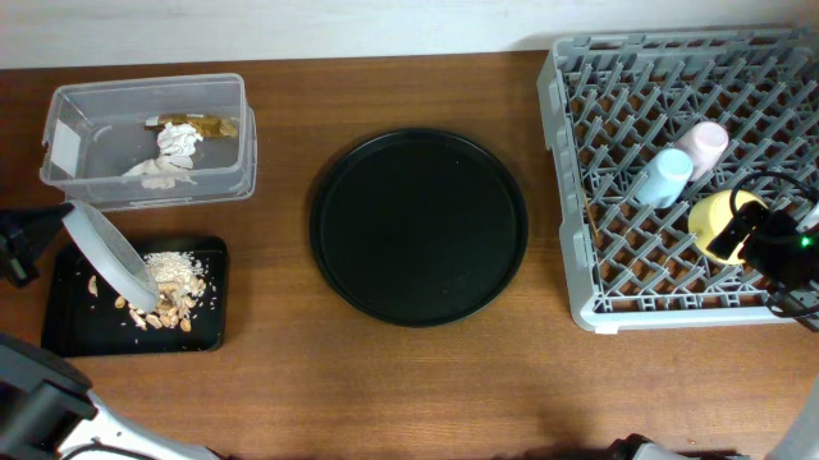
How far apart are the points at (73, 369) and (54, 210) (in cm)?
26.2
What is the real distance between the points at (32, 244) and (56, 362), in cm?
21.6
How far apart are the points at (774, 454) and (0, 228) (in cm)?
79.5
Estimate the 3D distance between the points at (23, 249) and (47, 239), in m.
0.03
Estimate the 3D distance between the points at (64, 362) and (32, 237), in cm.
20.2
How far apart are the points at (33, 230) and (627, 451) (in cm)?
74.5
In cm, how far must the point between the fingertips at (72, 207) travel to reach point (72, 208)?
1.0
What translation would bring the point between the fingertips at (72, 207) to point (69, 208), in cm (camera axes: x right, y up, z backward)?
0.3, -0.2, 1.1
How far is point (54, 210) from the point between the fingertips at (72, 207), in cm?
2.0
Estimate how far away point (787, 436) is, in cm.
42.2
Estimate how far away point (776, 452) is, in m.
0.42
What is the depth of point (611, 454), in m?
0.72
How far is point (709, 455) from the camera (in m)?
0.48
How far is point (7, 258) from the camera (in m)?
0.66
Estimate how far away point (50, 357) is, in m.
0.53
